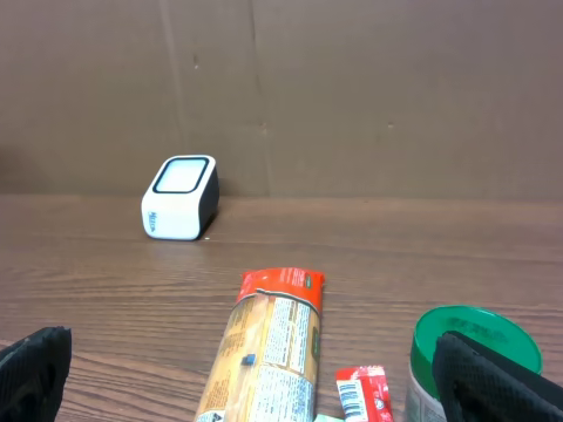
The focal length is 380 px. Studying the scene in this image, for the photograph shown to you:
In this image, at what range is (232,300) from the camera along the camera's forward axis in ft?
1.331

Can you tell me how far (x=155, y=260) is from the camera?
0.491m

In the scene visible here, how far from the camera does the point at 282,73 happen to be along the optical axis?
1.850 ft

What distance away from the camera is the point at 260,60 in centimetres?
56.3

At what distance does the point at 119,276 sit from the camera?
46.1 cm

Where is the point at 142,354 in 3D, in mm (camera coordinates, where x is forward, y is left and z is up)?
(342, 128, -133)

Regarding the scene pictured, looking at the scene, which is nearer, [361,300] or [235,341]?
[235,341]

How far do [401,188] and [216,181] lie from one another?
286 millimetres

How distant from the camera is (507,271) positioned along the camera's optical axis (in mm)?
425

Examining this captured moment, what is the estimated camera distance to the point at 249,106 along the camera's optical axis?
598mm

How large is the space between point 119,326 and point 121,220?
271 mm

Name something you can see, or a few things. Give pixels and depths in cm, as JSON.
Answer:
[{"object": "long pasta packet", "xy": [269, 351], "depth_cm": 29.2}, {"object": "green-lidded jar", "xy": [496, 332], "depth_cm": 23.4}]

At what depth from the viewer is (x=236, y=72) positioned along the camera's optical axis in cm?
57.7

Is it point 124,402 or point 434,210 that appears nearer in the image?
point 124,402

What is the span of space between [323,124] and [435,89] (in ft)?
0.524

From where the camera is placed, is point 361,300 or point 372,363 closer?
point 372,363

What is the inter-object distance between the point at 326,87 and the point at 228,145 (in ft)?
0.611

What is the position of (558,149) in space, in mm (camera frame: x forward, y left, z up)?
(533, -371, 83)
